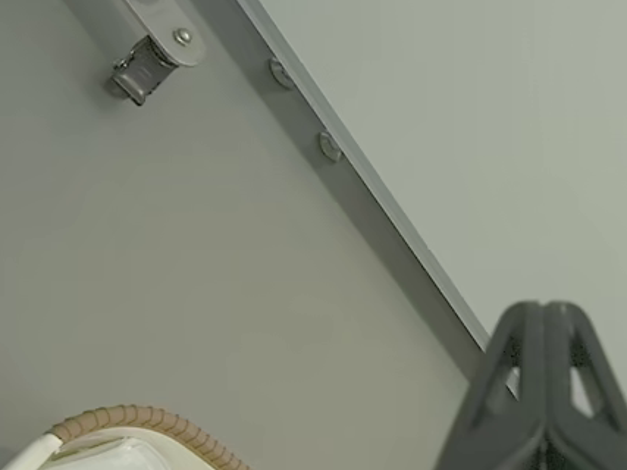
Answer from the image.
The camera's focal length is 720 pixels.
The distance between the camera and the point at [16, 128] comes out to 0.60 metres.
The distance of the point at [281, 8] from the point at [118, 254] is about 0.28 metres.
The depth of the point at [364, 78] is 0.71 metres.
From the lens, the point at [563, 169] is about 0.67 metres away.
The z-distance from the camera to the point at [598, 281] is 0.71 metres.
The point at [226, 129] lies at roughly 0.75 metres from the camera.
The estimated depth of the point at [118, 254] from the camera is 0.62 metres.
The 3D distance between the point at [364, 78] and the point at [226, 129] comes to 0.14 metres.
